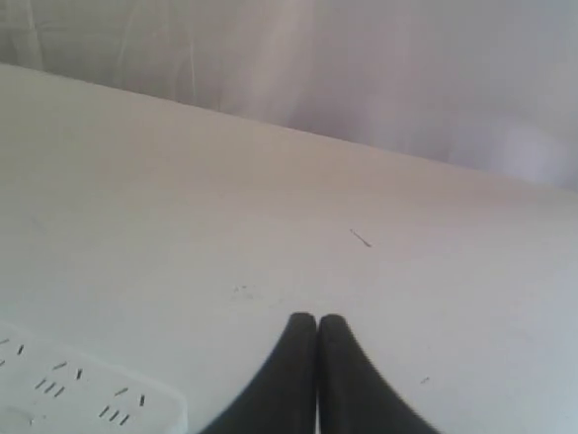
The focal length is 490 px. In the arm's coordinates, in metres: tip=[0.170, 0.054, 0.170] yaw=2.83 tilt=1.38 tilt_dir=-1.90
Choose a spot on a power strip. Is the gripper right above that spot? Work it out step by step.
Power strip: at (80, 405)
Spot straight below the gripper: below the image
Gap right in the image ≈ -0.095 m
Gap up in the image ≈ 0.065 m
Image right, in the arm's axes = (cos(yaw), sin(yaw)) = (cos(2.83), sin(2.83)) = (-0.952, 0.307)
Image up, in the arm's axes = (-sin(yaw), cos(yaw)) = (-0.307, -0.952)
Move = gap right * image right + gap up * image up = -0.095 * (-0.952, 0.307) + 0.065 * (-0.307, -0.952) = (0.070, -0.091) m
New position = tip + move = (0.170, 0.054) + (0.070, -0.091) = (0.240, -0.037) m
Distance to move = sqrt(0.070^2 + (-0.091)^2) = 0.115 m
Lined up (within 0.02 m)? 0.115 >= 0.02, so no
